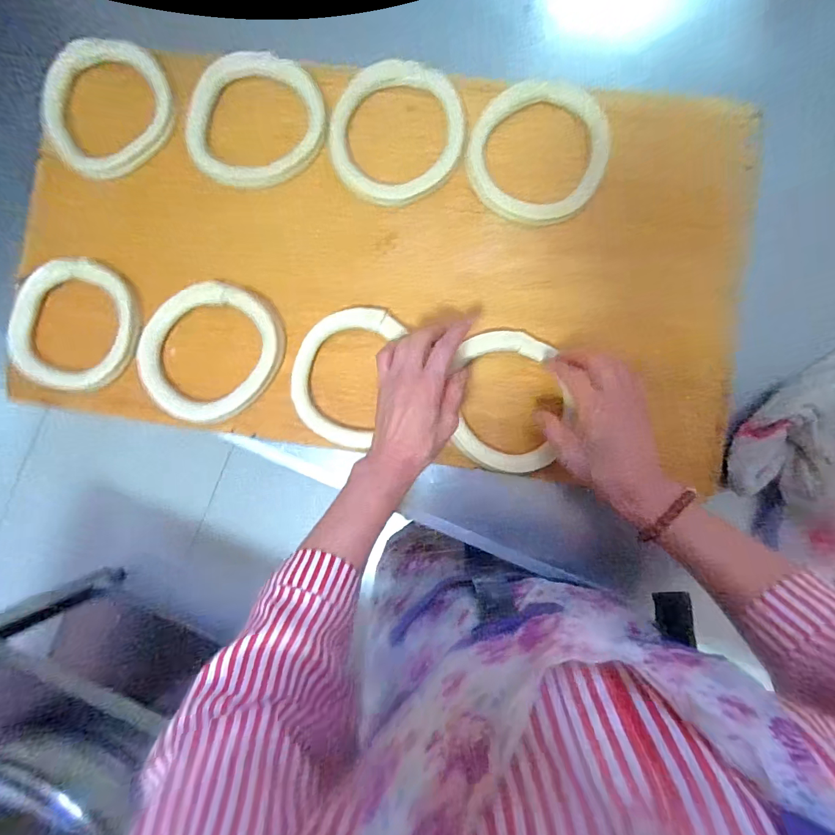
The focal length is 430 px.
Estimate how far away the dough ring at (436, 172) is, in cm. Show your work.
Edge pixels: (396, 59), (396, 206)
Real span ≈ 15.6 cm
Span in the image = 206 - 59 = 147 px
Depth = focal length × real span / span in the image = 430 × 15.6 / 147 = 45.6 cm
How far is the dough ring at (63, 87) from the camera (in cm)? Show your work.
Edge pixels: (107, 39), (107, 180)
Real span ≈ 15.9 cm
Span in the image = 180 - 39 = 141 px
Depth = focal length × real span / span in the image = 430 × 15.9 / 141 = 48.5 cm
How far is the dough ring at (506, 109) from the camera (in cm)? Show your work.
Edge pixels: (466, 152), (610, 152)
Real span ≈ 15.0 cm
Span in the image = 610 - 466 = 144 px
Depth = focal length × real span / span in the image = 430 × 15.0 / 144 = 44.8 cm
